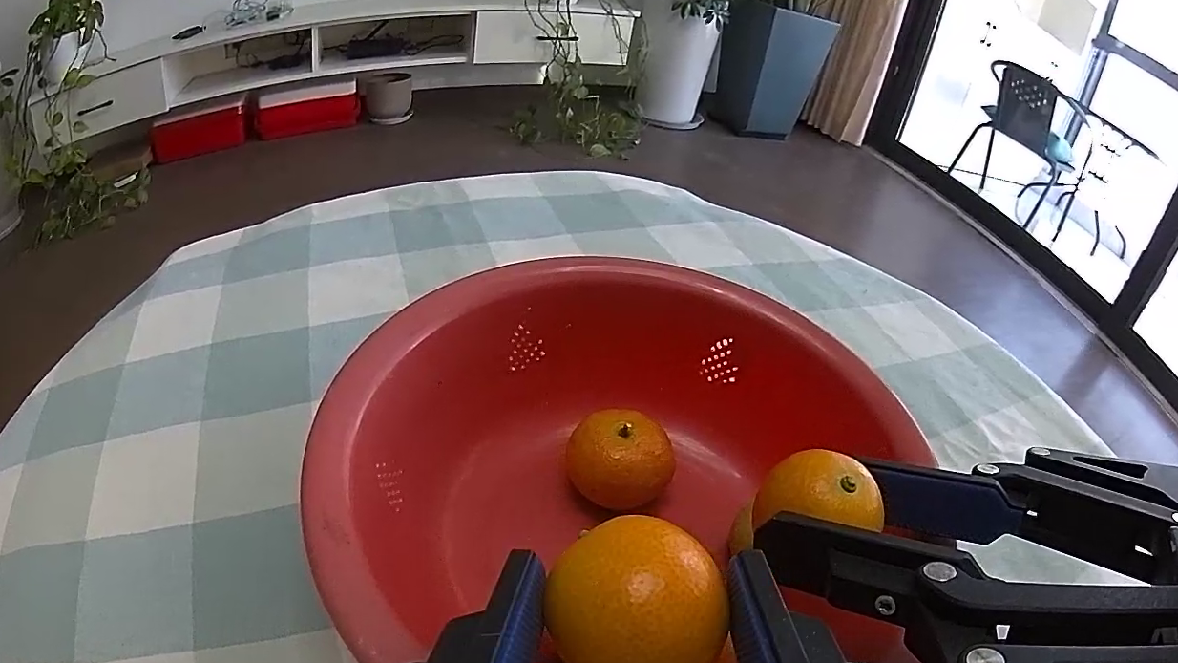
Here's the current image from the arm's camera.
From this view, does the small orange near column 620, row 459 appear wider than 2.6 cm? (Y/N) -> Y
right or left: where does the small orange near column 620, row 459 have to go to get to the red bowl near column 425, row 476? -> Left
